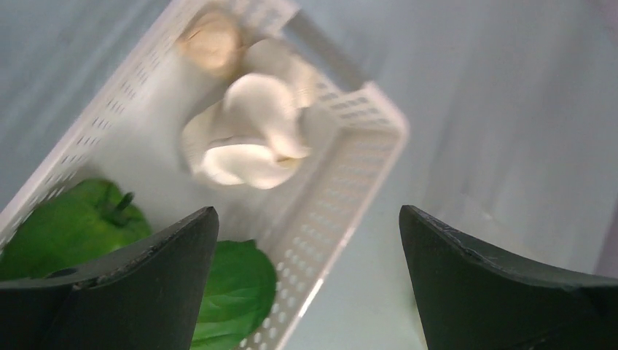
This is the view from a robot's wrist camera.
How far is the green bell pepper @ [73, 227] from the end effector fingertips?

158 mm

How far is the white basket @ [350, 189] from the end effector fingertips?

156 mm

